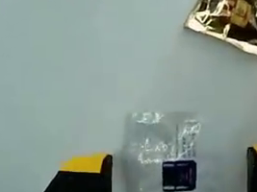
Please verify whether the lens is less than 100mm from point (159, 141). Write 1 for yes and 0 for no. 0
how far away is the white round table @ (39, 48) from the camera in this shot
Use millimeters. 173mm.
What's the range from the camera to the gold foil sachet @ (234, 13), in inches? 5.1in.
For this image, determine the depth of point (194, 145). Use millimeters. 126mm.
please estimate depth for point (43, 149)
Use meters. 0.155m.
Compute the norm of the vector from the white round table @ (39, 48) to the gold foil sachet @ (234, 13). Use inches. 6.7in.
